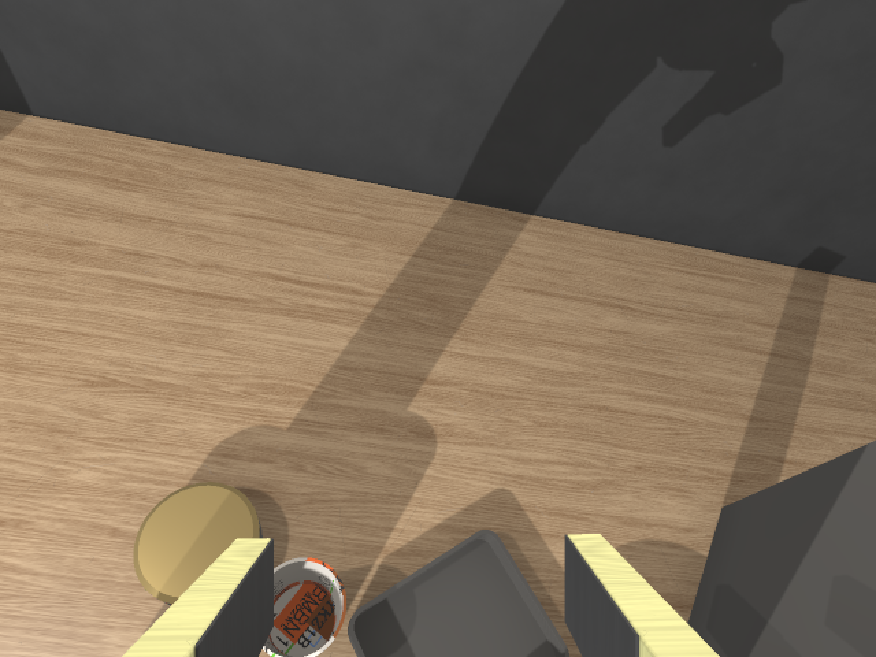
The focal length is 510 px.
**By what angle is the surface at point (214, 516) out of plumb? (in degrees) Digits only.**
90

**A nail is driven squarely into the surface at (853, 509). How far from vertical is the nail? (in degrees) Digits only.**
90

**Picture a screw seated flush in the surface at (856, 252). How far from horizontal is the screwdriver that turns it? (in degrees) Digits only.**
0

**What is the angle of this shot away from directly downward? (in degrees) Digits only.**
36

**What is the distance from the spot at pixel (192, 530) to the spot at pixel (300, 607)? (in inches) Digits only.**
3.9

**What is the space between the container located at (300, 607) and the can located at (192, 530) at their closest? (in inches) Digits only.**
0.9

